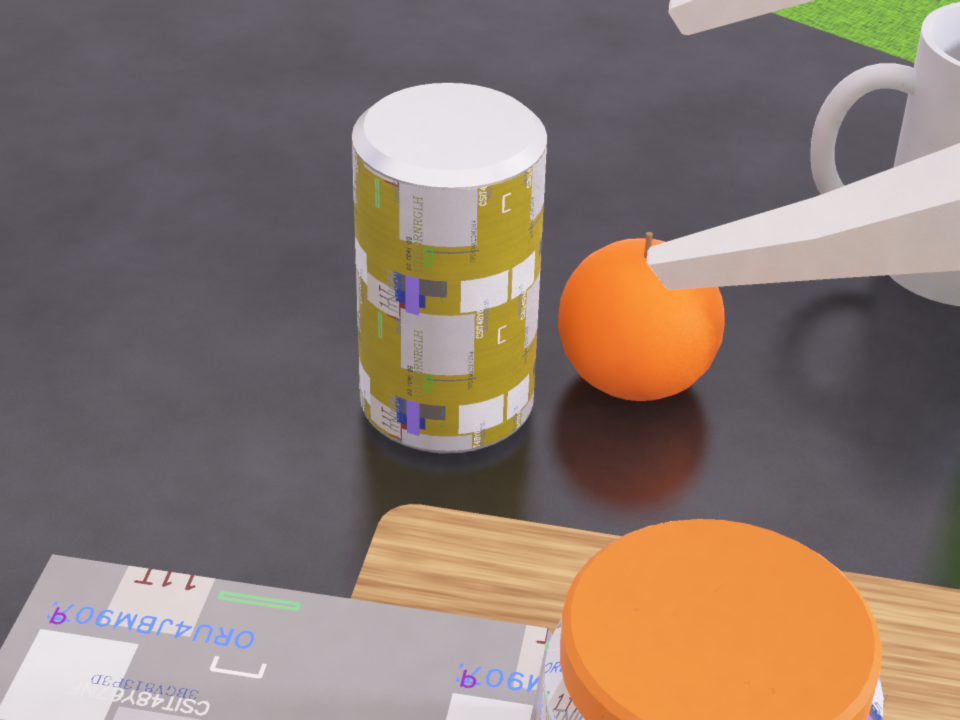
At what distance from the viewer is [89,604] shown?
0.519 meters

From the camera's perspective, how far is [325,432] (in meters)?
0.622

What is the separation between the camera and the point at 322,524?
583 mm

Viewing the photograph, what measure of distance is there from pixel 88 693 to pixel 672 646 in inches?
7.42

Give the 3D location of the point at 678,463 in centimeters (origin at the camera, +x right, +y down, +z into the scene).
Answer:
(7.3, 3.8, 61.2)

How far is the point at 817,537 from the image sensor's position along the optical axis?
583 millimetres

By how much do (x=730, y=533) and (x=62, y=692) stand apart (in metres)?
0.205

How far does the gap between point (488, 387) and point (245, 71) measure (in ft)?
1.034

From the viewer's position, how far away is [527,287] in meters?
0.582

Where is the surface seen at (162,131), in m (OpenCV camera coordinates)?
(-0.151, -0.109, 0.792)

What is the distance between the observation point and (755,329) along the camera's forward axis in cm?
67.8

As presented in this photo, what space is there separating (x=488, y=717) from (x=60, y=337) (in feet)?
0.888

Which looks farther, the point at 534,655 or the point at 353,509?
the point at 353,509

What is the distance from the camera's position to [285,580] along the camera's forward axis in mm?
562

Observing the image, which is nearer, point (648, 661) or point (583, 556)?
point (648, 661)

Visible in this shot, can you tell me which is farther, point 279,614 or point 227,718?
point 279,614

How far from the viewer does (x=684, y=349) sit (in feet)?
1.993
